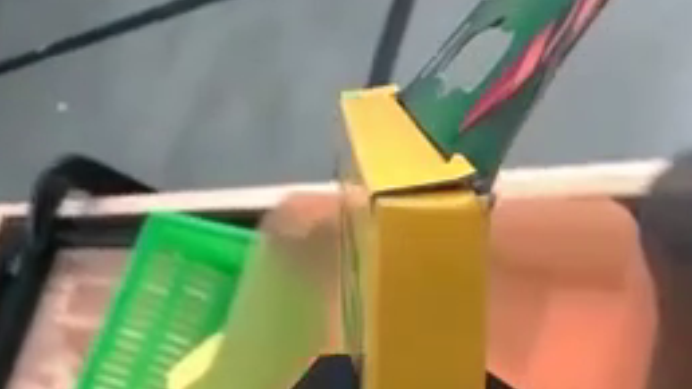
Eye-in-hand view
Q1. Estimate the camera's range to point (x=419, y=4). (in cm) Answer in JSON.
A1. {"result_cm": 187.5}

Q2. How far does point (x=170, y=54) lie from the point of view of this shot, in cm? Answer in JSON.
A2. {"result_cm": 259.9}

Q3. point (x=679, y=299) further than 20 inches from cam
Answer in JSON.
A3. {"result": false}

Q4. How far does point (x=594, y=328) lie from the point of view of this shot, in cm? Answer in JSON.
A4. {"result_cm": 33.9}

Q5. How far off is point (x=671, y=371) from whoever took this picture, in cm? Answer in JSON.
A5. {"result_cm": 27.8}

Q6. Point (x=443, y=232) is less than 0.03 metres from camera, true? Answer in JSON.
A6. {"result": false}

